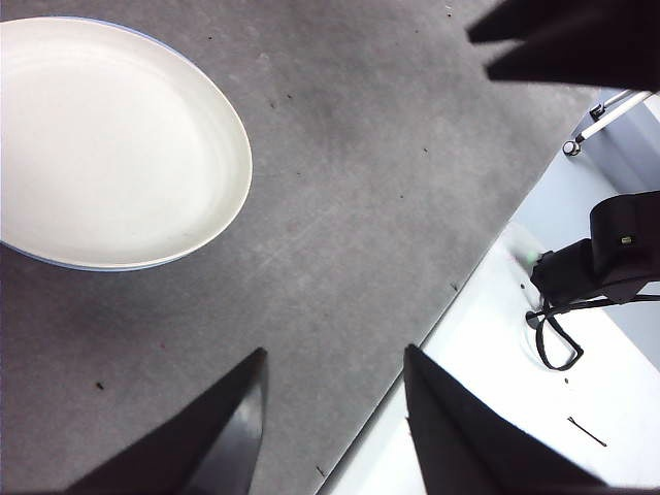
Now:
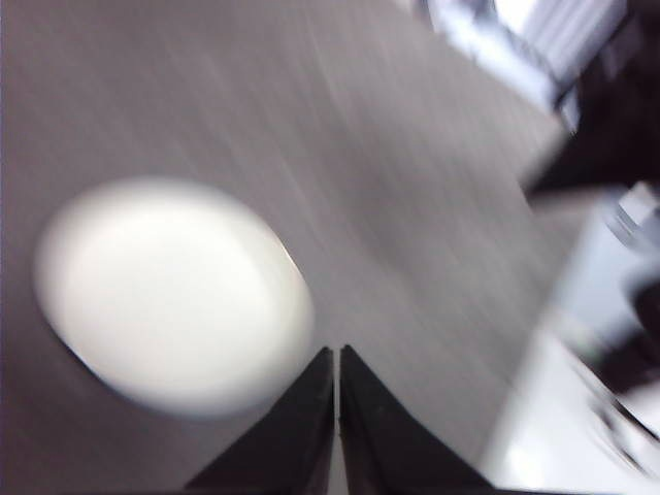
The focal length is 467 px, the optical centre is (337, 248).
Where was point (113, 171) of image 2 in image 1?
out of view
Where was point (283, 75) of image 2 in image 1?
out of view
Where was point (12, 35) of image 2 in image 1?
out of view
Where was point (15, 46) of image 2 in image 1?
out of view
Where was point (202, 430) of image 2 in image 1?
[122, 307]
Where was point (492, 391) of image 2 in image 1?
[437, 292]
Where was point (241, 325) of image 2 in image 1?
[176, 193]
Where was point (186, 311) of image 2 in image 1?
[106, 168]
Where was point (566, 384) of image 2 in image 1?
[507, 292]
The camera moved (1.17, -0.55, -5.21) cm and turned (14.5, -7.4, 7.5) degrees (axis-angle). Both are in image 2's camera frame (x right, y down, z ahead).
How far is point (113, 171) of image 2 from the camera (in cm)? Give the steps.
In image 1: out of view, so can't triangulate
Estimated depth ≈ 48.3 cm
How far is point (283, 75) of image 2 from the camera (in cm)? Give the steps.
In image 1: out of view, so can't triangulate
Estimated depth ≈ 68.7 cm
